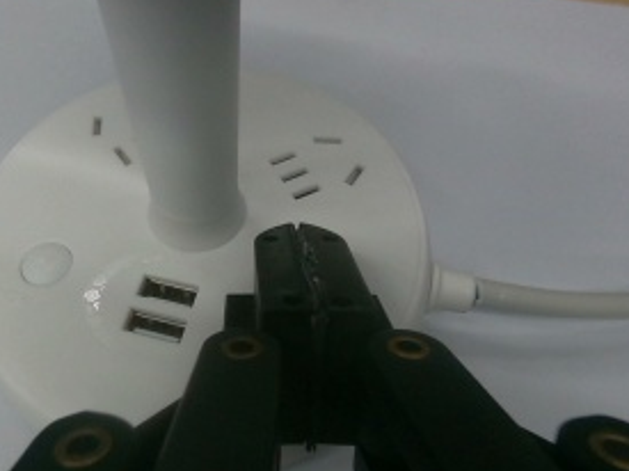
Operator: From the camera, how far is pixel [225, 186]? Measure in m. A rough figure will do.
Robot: 0.11m
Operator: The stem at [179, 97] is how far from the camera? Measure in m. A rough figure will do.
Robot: 0.07m
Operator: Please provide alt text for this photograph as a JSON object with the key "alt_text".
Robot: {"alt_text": "A black gripper in front of a white round base with power sockets, USB ports, an upright post and a cable."}
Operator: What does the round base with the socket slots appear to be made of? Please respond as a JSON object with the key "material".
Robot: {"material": "plastic"}
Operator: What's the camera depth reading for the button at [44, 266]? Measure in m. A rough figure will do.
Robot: 0.11m
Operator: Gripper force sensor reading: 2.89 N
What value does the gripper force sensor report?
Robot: 2.89 N
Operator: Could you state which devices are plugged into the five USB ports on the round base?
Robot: The base has only two visible USB ports, and both are empty.
